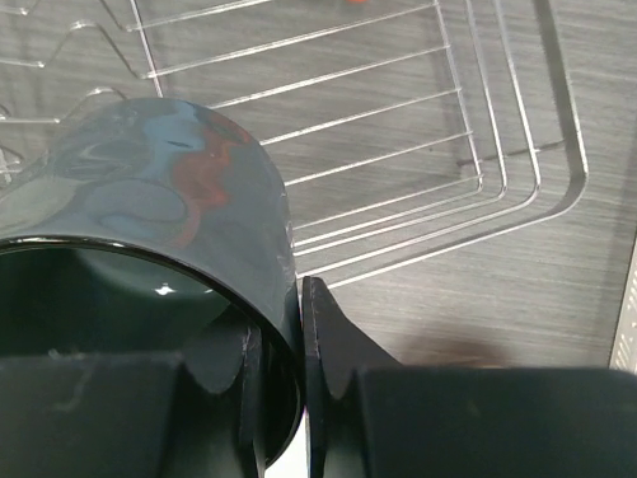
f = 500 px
How far away does the dish rack at pixel (448, 165) sit from the point where this was shot? Answer: 36.3 cm
How far away does the spot at (258, 437) sit from the point where this was shot? Answer: 8.8 cm
How far away does the dark grey mug at pixel (131, 190) sit from the point where this was shot? Answer: 10.3 cm
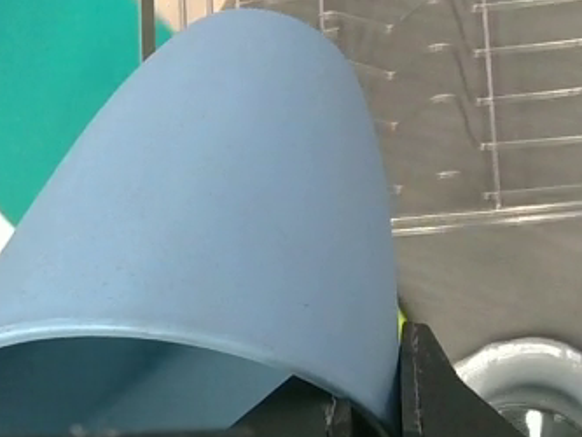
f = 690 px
How far away does the light blue cup at pixel (184, 266) sit from the point where this was shot? Answer: 9.8 cm
How far away does the spot at (413, 374) sit from the point where this was shot? Answer: 10.2 cm
How far away does the spot at (147, 383) sit from the point where this was shot? Answer: 15.1 cm
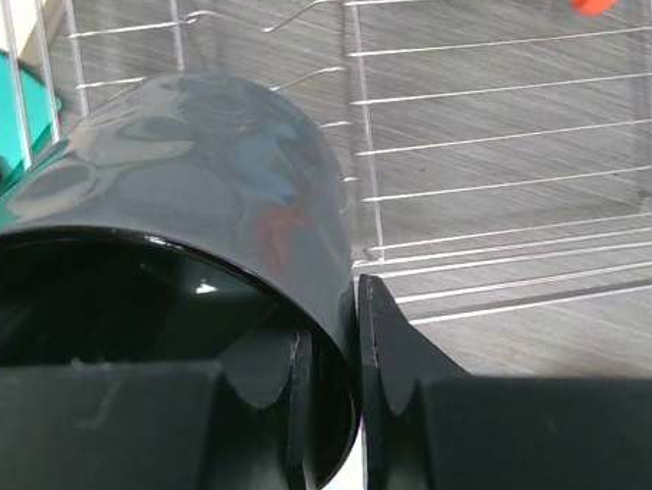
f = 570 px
How far away does the spot at (383, 113) sit from the point where this was shot? Answer: 37.4 cm
How far away does the spot at (426, 91) sit from the point where this was shot? Answer: 37.2 cm
How far away does the dark grey mug at pixel (176, 160) sit from the point where this was shot? Answer: 11.2 cm
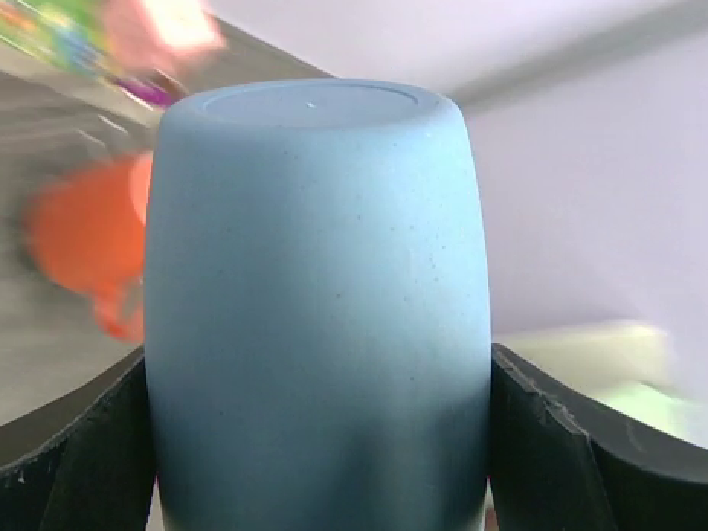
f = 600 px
How far away does the light blue cup at pixel (310, 368) sit from the point where this was shot? Answer: 9.5 cm
How far away does the spot at (490, 373) sit from the point where this was shot? Answer: 12.4 cm
How far away does the spot at (57, 5) sit from the point where this was shot? Answer: 43.1 cm
